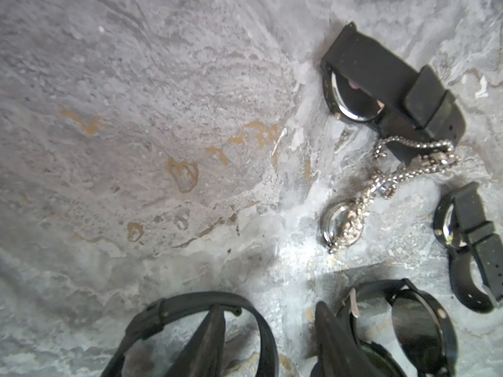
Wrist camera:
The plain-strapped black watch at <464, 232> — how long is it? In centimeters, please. 8.2
